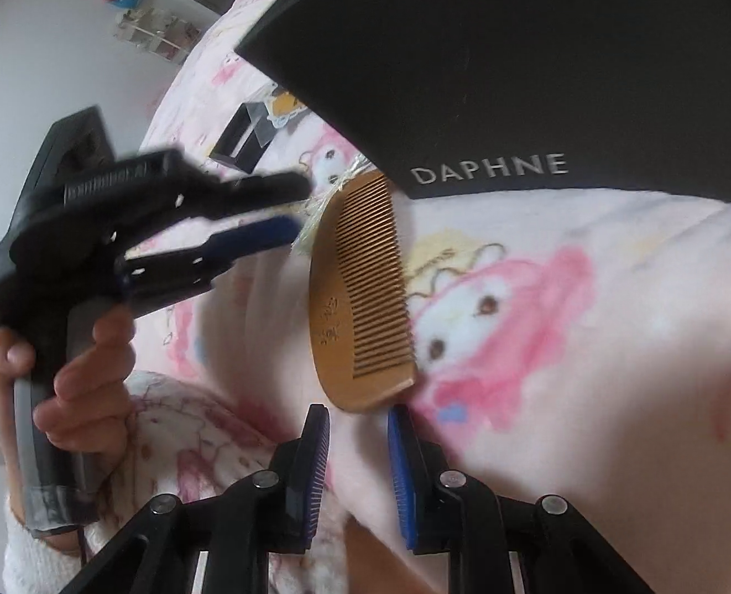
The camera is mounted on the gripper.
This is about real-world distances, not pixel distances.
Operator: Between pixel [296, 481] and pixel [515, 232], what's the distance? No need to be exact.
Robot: 4 inches
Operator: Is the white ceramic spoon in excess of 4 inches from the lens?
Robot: not in the image
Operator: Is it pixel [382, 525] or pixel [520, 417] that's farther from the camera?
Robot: pixel [382, 525]
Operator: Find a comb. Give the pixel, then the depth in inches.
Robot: [362, 290], 6 inches
